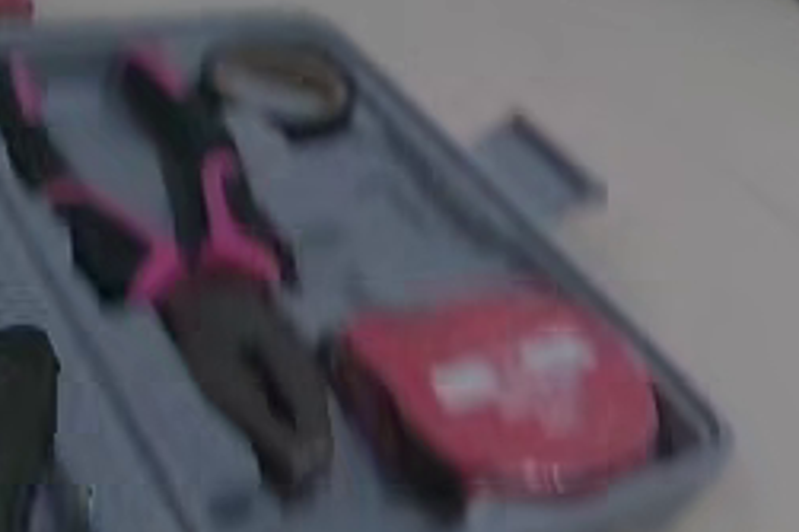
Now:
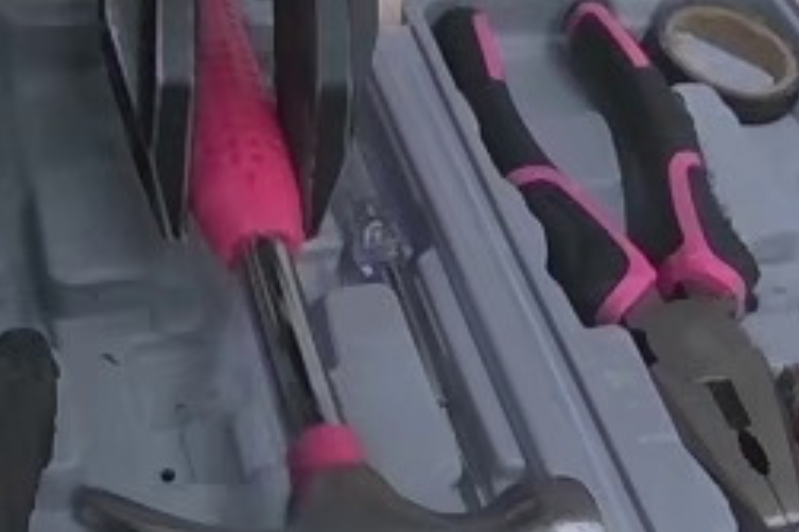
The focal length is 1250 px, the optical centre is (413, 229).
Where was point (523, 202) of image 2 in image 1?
[49, 211]
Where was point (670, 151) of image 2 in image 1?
[204, 161]
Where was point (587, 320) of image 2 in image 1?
[110, 308]
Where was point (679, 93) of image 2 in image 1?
[227, 120]
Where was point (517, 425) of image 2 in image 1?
hidden
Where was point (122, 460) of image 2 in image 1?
out of view
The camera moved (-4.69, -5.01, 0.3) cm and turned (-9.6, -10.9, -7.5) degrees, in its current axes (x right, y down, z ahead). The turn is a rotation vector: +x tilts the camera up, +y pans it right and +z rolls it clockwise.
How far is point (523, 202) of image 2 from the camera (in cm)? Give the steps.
Match in image 1: (49, 211)
Lens distortion: small
Corrected for the turn = (49, 211) rotated by (9.6, 10.9, 7.5) degrees = (311, -28)
Parallax in y = -28 - 202 = -230 px
Pixels from centre = -28 - 229 = -257 px
Depth = (focal length * move down - pixels from centre * move ahead) / parallax = (1250 * (-5.01) - (-257) * 0.3) / (-230) = (-6262.5 - (-77.1)) / (-230) = -6185.4 / (-230) = 26.9 cm
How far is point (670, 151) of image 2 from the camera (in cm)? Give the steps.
Match in image 1: (204, 161)
Lens distortion: small
Corrected for the turn = (204, 161) rotated by (9.6, 10.9, 7.5) degrees = (466, -62)
Parallax in y = -62 - 151 = -213 px
Pixels from centre = -62 - 229 = -291 px
Depth = (focal length * move down - pixels from centre * move ahead) / parallax = (1250 * (-5.01) - (-291) * 0.3) / (-213) = (-6262.5 - (-87.3)) / (-213) = -6175.2 / (-213) = 29.0 cm
